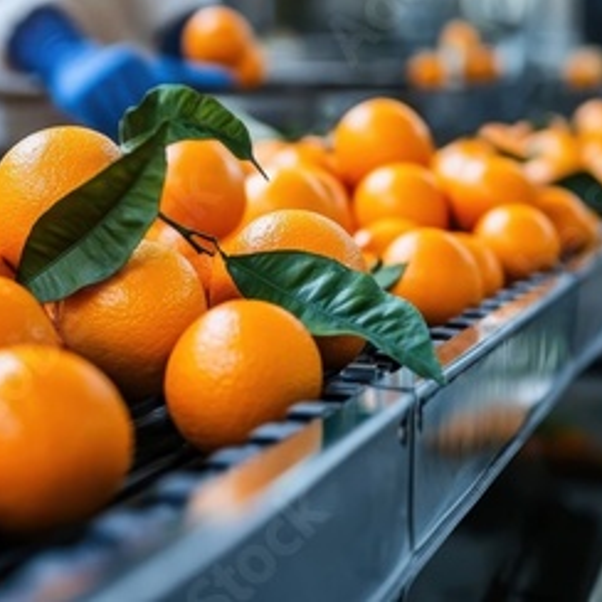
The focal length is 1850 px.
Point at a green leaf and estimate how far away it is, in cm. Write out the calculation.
Location: (339, 304)
Opposite edges: (228, 255), (440, 366)
Apparent size = sqrt((440 - 228)^2 + (366 - 255)^2) = 239 px
Actual size: about 10.1 cm
Depth = focal length * actual size / apparent size = 1850 * 10.1 / 239 = 78.2 cm
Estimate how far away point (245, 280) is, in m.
0.791
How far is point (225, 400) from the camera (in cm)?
72.1
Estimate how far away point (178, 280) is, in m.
0.769
